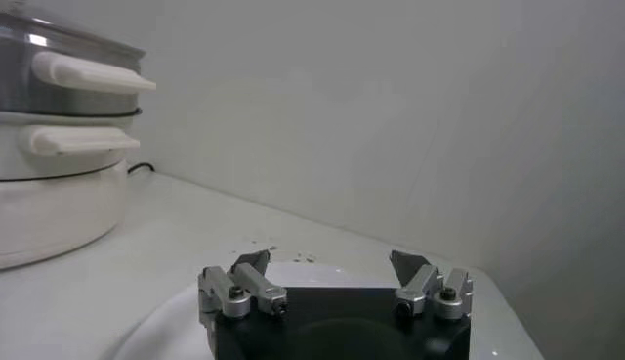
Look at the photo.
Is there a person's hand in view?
No, there is no person's hand in view.

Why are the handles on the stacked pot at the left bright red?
They aren't red; the handles on the stacked pot are white.

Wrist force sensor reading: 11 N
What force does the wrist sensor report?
11 N

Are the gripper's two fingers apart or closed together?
The two fingers are apart, so the gripper is open.

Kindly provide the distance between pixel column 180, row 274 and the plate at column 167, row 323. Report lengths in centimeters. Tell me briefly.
roughly 10.2 centimeters

